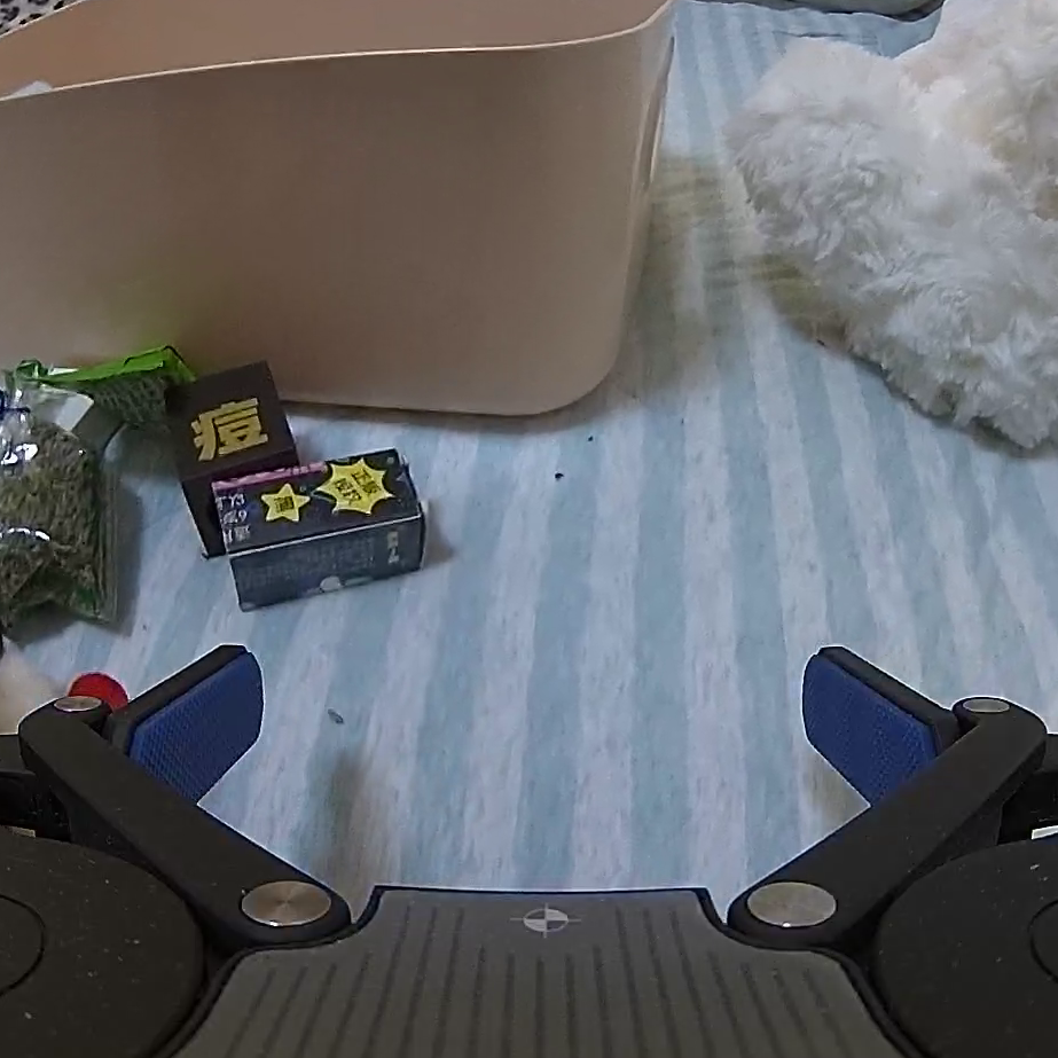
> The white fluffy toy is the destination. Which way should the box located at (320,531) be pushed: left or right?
right
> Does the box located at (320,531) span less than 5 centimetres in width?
yes
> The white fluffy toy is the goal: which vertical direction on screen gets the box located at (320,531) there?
up
